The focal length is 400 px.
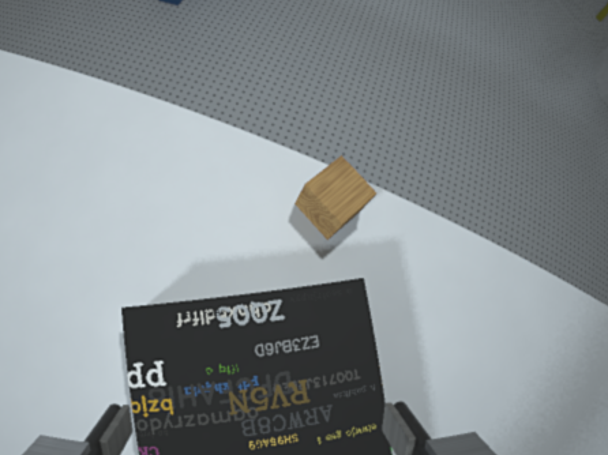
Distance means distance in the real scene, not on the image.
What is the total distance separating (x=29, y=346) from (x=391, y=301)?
10.87 inches

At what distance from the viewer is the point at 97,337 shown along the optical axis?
0.816ft

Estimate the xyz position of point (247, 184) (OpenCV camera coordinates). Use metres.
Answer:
(-0.044, -0.034, 0.311)

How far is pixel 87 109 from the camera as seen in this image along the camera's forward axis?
0.992 feet

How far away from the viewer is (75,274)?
0.259m

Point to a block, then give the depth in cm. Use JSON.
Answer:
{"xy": [334, 196], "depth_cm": 28.0}

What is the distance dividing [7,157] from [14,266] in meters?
0.099

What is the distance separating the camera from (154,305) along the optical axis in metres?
0.235

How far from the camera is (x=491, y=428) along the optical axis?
289 millimetres

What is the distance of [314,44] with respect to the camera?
1435 millimetres

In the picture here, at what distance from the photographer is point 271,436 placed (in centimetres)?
22.5

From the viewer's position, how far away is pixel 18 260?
0.821 ft

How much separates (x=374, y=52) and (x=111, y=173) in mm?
1434

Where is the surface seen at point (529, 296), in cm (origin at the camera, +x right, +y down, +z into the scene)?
(21.5, 6.3, 33.7)

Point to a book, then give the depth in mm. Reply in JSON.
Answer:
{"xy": [259, 401], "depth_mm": 231}
